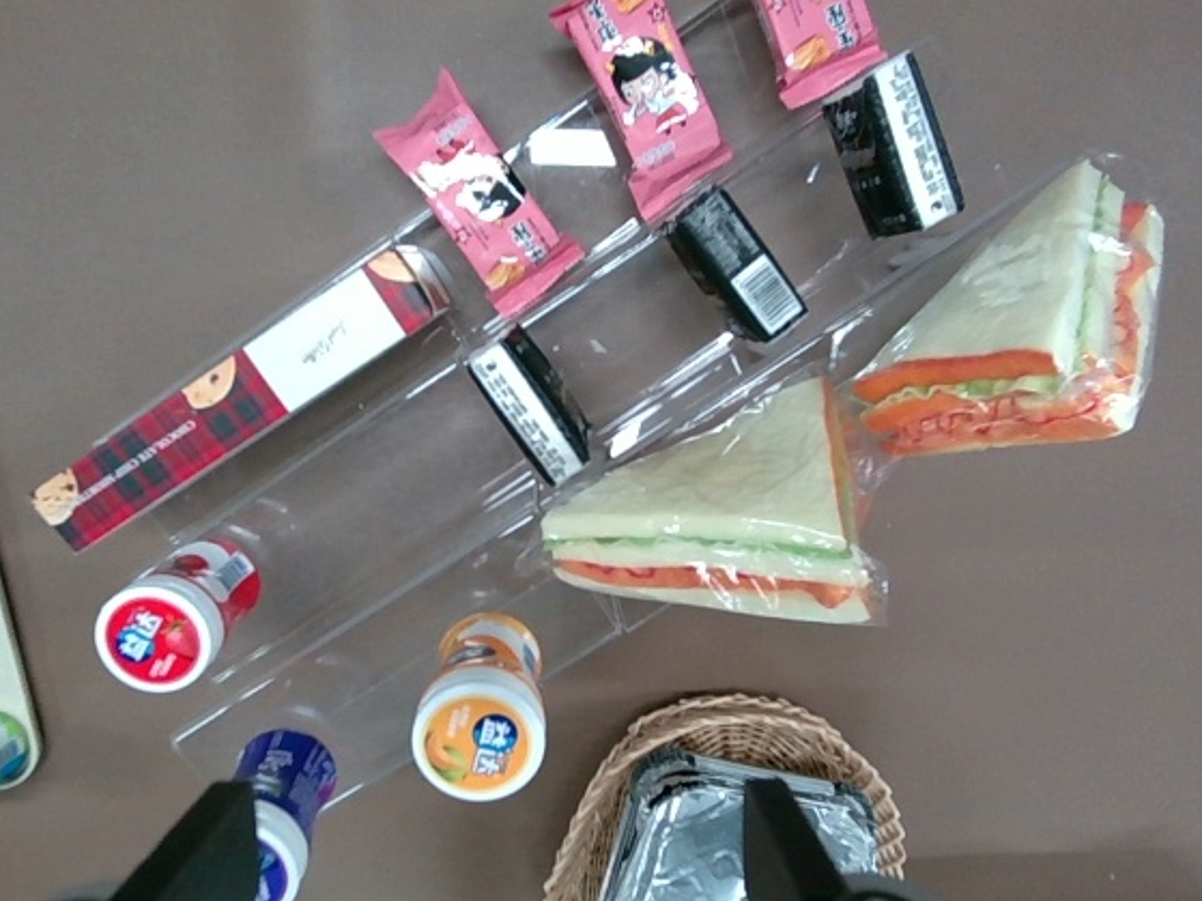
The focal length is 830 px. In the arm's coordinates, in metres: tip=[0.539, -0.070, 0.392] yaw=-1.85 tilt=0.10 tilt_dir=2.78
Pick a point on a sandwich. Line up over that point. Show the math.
Sandwich: pixel (1031, 349)
Spot straight below the gripper: (545, 494)
Gap right in the picture ≈ 0.174 m
Gap up in the picture ≈ 0.071 m
Picture right, in the arm's axes = (cos(yaw), sin(yaw)) = (cos(-1.85), sin(-1.85)) = (-0.276, -0.961)
Picture up, in the arm's axes = (-sin(yaw), cos(yaw)) = (0.961, -0.276)
Move = gap right × picture right + gap up × picture up = 0.174 × (-0.276, -0.961) + 0.071 × (0.961, -0.276) = (0.020, -0.187) m
New position = tip + move = (0.539, -0.070) + (0.020, -0.187) = (0.559, -0.257) m
Distance to move = √(0.020² + (-0.187)²) = 0.188 m
Lined up to begin with (within 0.02 m)? 0.188 ≥ 0.02, so no
